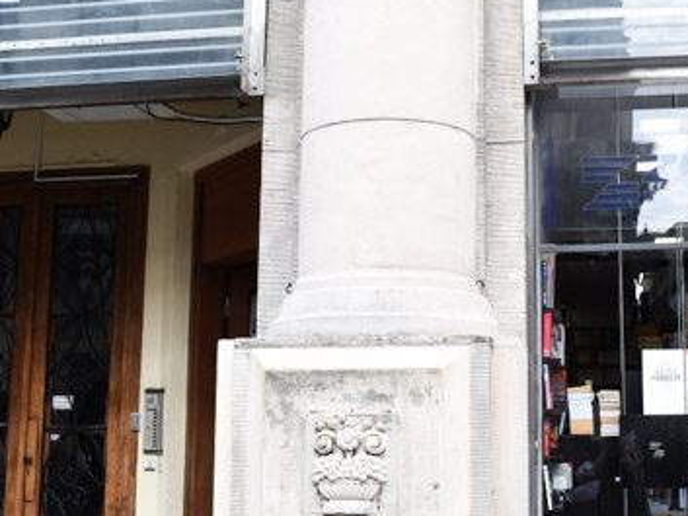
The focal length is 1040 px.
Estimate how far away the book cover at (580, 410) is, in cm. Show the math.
Endpoints: (580, 385), (580, 435)
True size ~ 30.0 cm
Size in pixels = 435 - 385 = 50 px
Distance = focal length * true size / size in pixels = 1040 * 30.0 / 50 = 624.0 cm
